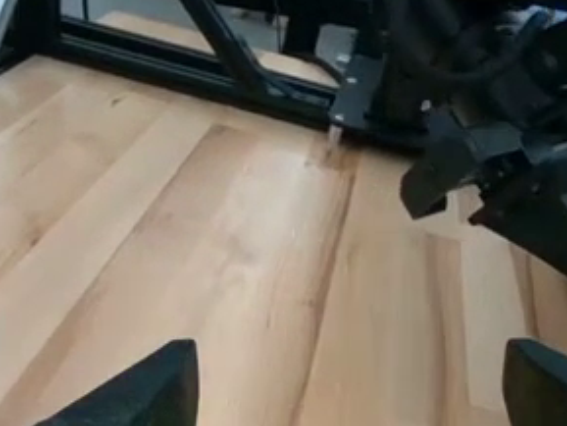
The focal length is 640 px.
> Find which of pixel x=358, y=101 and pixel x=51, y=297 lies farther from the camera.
pixel x=358, y=101
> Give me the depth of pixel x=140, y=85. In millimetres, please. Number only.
629
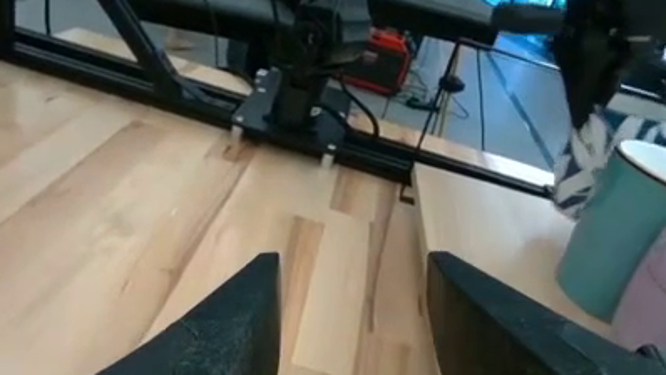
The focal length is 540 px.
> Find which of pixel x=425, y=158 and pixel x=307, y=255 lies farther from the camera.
pixel x=425, y=158
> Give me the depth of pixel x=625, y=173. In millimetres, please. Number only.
387
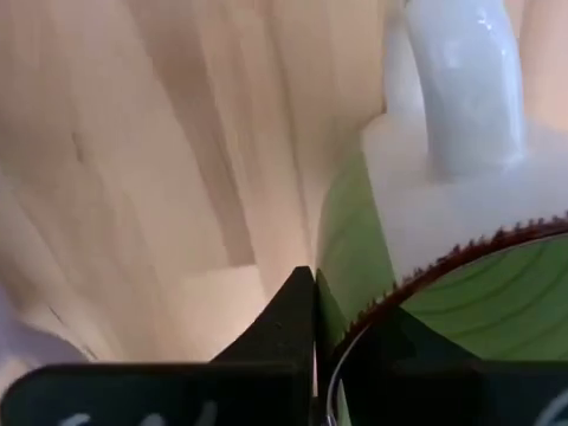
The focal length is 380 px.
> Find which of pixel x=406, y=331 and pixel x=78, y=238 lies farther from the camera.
pixel x=78, y=238
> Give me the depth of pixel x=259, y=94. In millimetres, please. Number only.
145
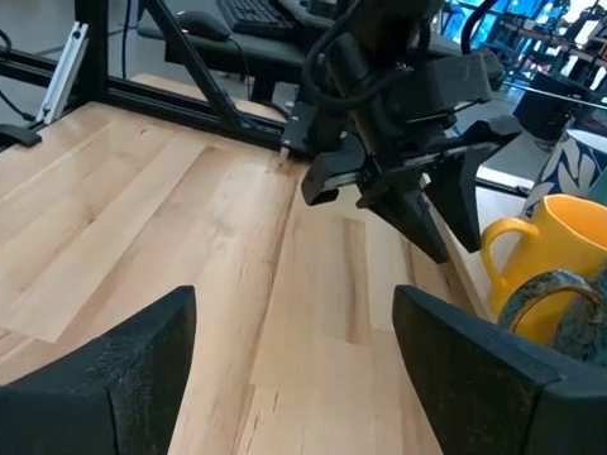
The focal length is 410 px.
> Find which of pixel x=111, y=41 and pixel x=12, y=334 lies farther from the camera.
pixel x=111, y=41
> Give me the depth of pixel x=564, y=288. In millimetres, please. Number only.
232
